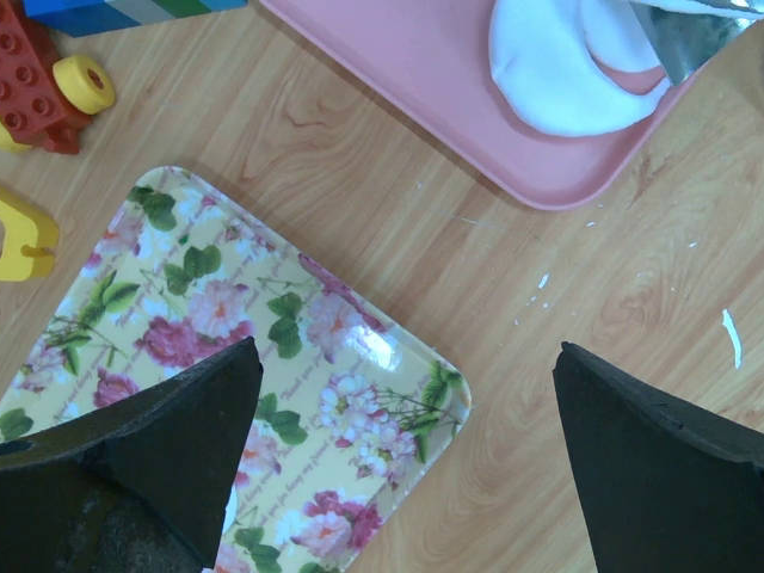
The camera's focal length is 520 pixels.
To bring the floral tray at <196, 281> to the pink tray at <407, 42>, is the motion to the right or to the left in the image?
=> right
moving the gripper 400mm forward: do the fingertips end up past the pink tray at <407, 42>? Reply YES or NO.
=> YES
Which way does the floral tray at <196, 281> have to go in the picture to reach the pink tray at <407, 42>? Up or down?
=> up
